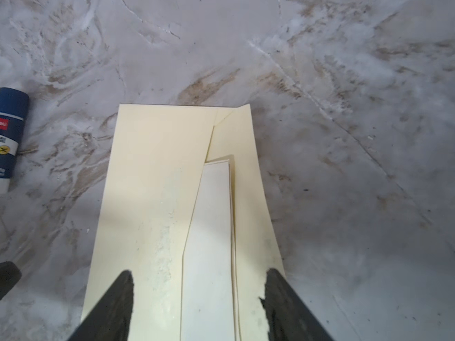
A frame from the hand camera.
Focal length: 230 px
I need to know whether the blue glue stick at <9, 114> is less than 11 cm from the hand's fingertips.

No.

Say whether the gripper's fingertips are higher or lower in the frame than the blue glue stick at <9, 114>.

Lower.

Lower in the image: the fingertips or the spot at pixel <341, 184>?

The fingertips.

